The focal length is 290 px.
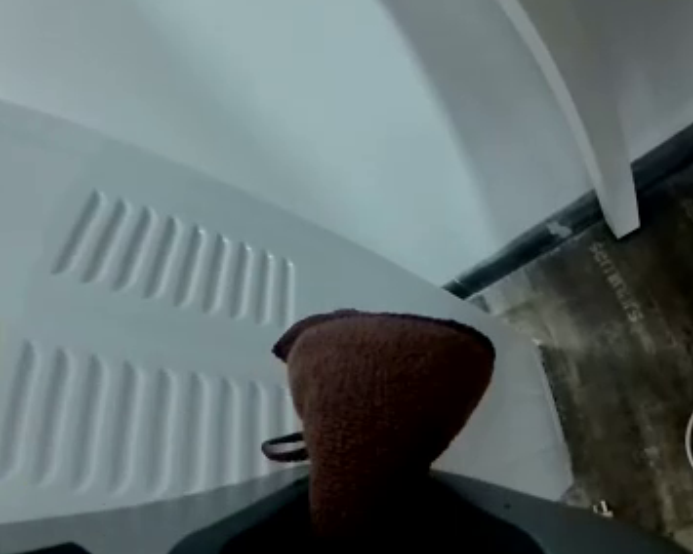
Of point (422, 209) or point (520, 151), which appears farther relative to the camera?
point (422, 209)

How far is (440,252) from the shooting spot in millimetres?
531

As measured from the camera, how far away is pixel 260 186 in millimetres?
420

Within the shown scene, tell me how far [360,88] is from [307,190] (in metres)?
0.163

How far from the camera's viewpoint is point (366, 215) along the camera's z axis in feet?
1.558

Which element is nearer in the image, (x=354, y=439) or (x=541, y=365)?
(x=354, y=439)

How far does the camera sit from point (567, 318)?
449mm

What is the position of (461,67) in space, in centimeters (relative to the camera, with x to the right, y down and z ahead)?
(12.3, -23.7, 28.4)

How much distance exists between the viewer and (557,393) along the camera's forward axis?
0.419 m

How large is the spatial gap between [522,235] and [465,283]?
15.8 centimetres

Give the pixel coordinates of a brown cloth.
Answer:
[383, 377]

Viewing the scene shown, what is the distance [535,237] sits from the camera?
1.597 feet

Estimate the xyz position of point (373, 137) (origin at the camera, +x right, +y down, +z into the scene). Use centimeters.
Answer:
(3.4, -18.0, 36.6)

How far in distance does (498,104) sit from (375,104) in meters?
0.149

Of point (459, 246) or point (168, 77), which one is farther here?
point (459, 246)

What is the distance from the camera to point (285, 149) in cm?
37.5

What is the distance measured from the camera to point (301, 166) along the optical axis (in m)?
0.398

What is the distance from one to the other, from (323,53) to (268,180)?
7.31 inches

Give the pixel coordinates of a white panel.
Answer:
(533, 32)
